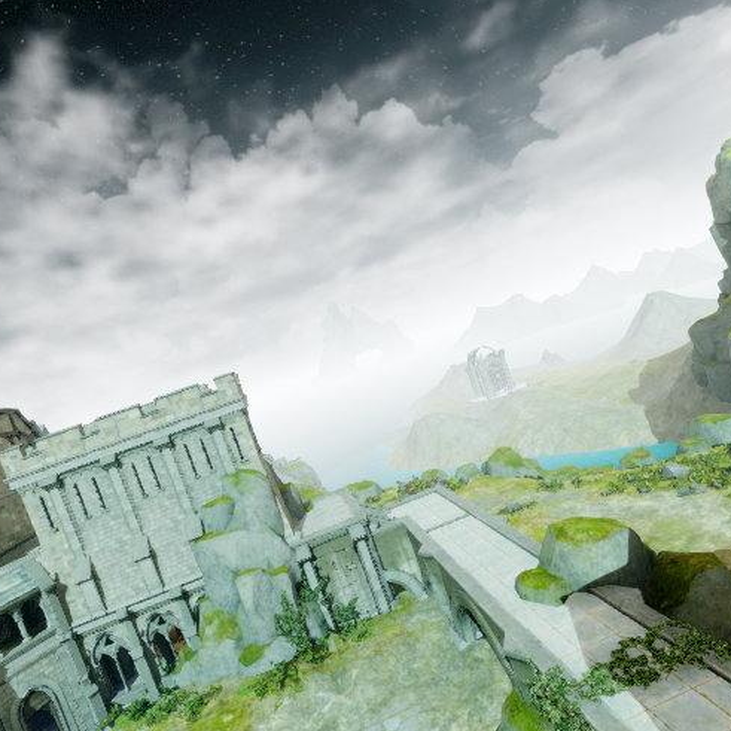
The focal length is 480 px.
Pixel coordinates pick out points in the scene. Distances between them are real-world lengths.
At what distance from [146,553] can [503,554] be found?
19527mm

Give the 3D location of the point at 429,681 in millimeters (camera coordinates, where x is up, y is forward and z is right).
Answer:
(-15029, 21701, 2982)

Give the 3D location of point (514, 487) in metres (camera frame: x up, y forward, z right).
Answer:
(-11.08, 42.47, 13.05)

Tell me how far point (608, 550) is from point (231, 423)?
2024cm

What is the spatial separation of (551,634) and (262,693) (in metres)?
15.0

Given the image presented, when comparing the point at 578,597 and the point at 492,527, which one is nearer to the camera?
the point at 578,597

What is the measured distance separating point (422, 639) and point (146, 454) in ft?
61.4

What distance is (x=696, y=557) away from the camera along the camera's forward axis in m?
17.0

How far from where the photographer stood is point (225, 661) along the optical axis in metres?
24.9

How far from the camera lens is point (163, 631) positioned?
26.5 metres

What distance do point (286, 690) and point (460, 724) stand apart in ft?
28.9

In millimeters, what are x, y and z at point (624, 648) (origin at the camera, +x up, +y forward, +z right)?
(-8253, 13708, 7442)

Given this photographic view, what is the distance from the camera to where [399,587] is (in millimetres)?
31043

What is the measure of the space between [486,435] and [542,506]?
1757 inches

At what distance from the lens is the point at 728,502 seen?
95.8ft

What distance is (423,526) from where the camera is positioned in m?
28.0

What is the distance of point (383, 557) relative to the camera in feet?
95.3

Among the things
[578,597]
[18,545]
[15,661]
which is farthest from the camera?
[18,545]

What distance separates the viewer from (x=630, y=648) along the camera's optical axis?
13.9m

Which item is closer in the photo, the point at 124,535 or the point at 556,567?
the point at 556,567

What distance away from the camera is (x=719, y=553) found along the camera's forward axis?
24.7 metres

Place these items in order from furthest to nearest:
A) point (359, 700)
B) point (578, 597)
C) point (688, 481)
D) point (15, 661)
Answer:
point (688, 481), point (15, 661), point (359, 700), point (578, 597)

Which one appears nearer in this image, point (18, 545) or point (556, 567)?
point (556, 567)
